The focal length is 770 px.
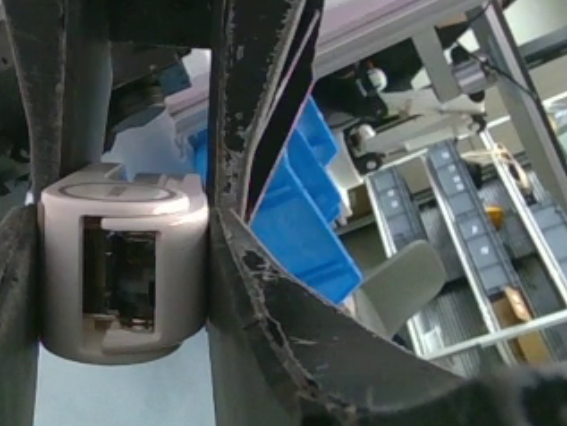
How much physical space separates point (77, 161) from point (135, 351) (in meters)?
0.05

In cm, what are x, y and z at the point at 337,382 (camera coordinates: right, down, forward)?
(0.4, 1.5, 7.4)

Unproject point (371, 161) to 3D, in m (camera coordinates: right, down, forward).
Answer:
(0.164, -0.104, 1.579)

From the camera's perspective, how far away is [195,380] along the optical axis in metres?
0.67

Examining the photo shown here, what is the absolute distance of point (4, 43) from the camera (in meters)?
0.55

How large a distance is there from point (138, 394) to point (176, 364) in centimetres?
8.3

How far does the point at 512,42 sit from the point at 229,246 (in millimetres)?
943

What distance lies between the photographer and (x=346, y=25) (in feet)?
2.32

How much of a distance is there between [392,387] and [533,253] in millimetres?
4979

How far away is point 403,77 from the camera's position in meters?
1.44

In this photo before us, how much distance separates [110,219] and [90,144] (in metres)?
0.05

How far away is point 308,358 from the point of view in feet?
0.27

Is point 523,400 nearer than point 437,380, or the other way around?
point 523,400

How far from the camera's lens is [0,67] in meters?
0.53

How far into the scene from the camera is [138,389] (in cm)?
57.3

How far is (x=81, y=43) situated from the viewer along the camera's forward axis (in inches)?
5.96

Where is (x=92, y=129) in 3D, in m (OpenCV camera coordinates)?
(-0.044, -0.019, 0.170)

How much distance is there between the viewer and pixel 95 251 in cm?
12.4

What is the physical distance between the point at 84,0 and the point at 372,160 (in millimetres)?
1441
